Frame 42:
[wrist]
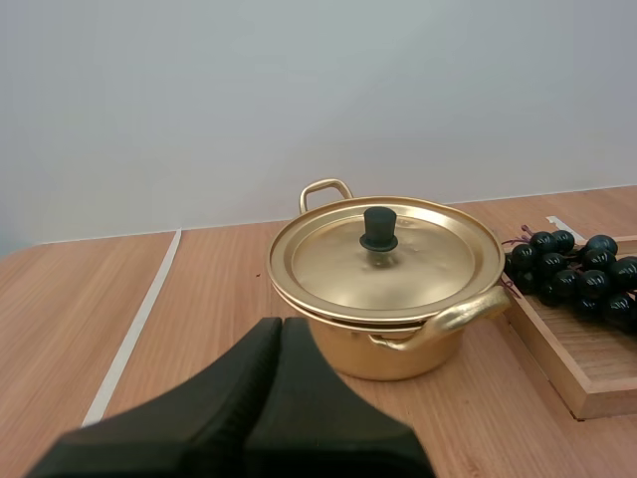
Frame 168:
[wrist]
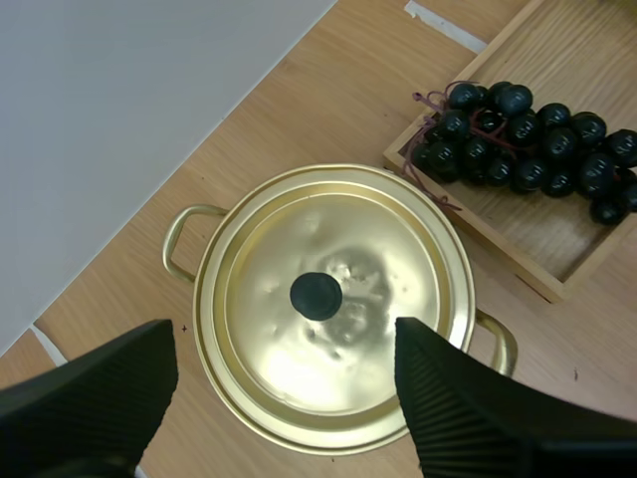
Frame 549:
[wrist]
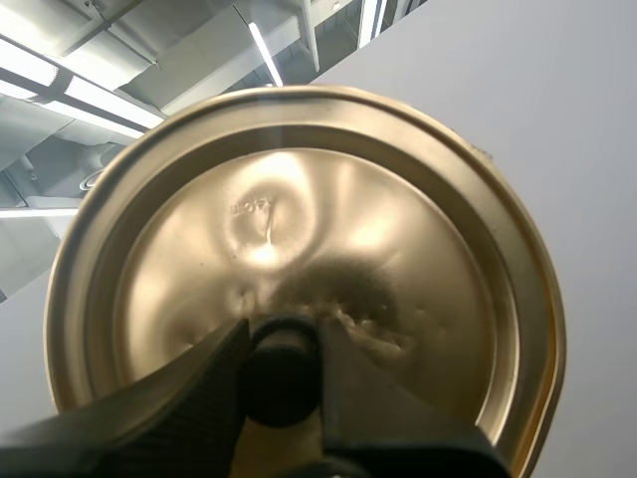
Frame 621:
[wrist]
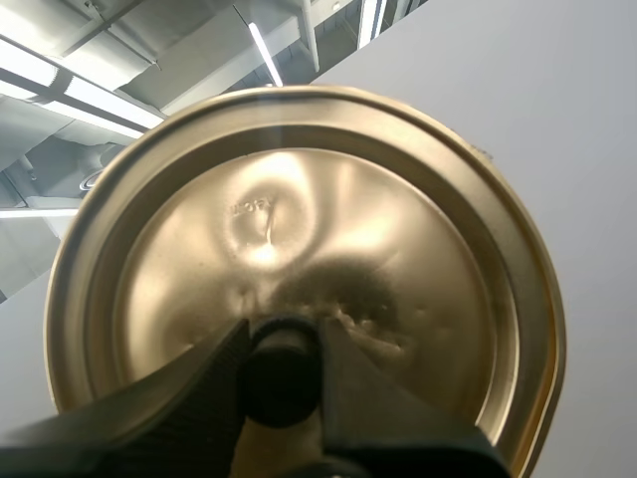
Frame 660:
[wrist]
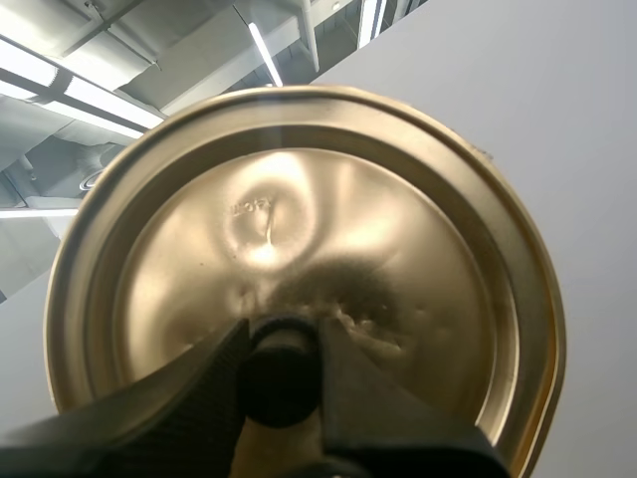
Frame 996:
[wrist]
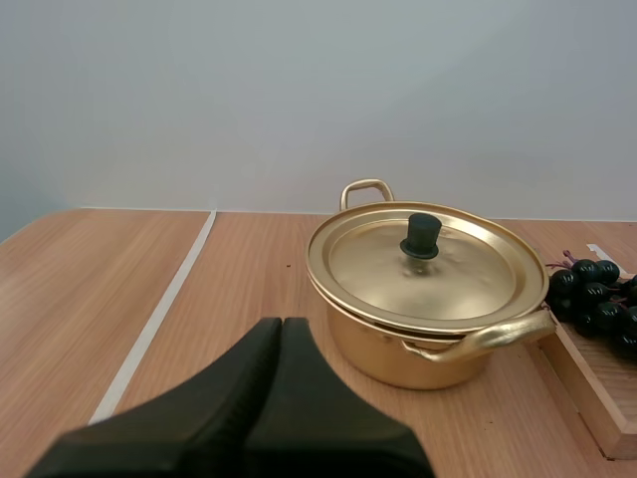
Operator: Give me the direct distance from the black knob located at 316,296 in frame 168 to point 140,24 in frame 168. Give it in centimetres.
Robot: 33.8 centimetres
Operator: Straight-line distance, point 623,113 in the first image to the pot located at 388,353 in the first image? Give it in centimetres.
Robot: 44.6 centimetres
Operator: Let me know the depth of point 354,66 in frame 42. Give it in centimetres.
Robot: 40.8 centimetres
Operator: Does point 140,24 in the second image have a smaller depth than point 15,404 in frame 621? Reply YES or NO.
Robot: NO
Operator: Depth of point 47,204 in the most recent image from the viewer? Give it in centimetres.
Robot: 50.2 centimetres
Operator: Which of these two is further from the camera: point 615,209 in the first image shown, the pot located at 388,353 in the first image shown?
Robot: Point 615,209 in the first image shown
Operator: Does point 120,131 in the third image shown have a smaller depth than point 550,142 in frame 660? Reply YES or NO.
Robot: NO
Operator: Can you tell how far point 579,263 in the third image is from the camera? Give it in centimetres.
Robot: 32.2 centimetres
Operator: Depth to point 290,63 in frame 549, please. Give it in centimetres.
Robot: 248.0 centimetres
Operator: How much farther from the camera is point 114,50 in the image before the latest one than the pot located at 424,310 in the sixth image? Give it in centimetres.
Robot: 150.5 centimetres
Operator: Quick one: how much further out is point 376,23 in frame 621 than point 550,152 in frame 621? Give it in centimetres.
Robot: 187.5 centimetres
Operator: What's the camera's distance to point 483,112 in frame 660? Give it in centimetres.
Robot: 30.7 centimetres
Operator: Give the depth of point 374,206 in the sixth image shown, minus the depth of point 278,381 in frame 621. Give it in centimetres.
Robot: 24.2 centimetres
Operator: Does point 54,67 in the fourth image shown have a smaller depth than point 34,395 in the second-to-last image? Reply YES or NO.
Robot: NO
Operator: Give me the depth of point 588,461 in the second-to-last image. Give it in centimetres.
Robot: 36.2 centimetres
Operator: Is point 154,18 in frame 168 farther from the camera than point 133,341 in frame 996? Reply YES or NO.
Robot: YES
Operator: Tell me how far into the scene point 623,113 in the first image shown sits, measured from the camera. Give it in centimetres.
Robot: 46.2 centimetres
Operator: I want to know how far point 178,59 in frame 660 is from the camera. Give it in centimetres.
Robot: 196.3 centimetres
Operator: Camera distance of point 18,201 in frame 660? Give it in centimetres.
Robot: 213.7 centimetres
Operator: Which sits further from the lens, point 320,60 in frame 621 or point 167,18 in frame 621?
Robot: Point 320,60 in frame 621
